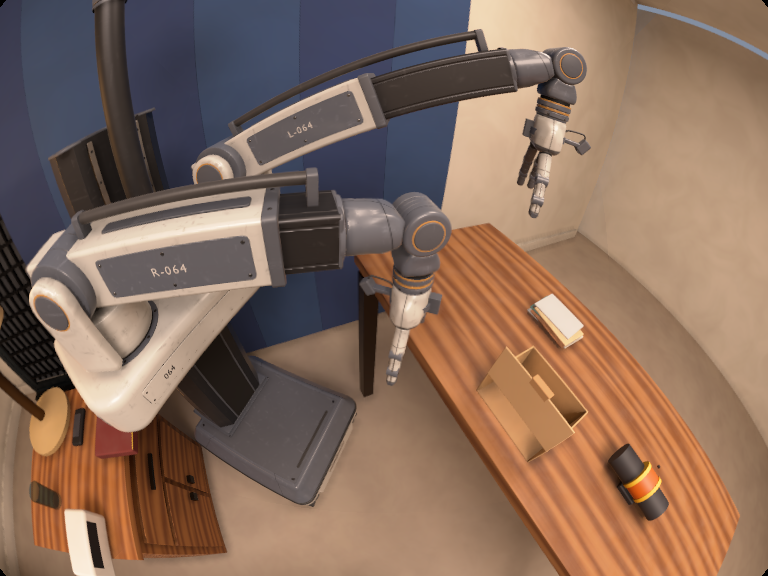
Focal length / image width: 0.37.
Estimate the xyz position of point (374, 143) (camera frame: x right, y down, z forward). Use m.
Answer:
(-0.035, -0.531, 0.961)

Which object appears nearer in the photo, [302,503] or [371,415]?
[302,503]

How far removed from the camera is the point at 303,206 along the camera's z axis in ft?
0.930

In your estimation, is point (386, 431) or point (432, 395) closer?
point (386, 431)

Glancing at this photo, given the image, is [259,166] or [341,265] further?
[259,166]

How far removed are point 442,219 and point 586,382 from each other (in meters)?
0.539

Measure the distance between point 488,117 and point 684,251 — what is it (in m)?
2.312

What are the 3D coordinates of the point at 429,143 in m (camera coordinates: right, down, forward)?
(0.185, -0.587, 1.053)

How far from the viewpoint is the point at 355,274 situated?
1353mm

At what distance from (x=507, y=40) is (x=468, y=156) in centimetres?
73.3

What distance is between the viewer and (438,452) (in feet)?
3.625

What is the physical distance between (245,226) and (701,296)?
3.323 m

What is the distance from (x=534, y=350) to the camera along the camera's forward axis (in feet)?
1.676

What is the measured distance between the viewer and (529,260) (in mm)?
853

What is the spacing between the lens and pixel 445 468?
41.29 inches

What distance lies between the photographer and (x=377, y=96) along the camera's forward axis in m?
0.351

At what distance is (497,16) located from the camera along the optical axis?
891 millimetres

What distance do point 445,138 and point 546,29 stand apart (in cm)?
113.8

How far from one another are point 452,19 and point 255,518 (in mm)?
2078

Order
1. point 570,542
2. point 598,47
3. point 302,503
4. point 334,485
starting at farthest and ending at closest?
point 598,47
point 334,485
point 302,503
point 570,542

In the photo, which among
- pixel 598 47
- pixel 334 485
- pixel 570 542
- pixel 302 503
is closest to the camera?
pixel 570 542

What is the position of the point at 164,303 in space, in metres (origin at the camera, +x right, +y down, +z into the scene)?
(-0.349, 0.025, 0.362)

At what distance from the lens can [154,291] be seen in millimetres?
249
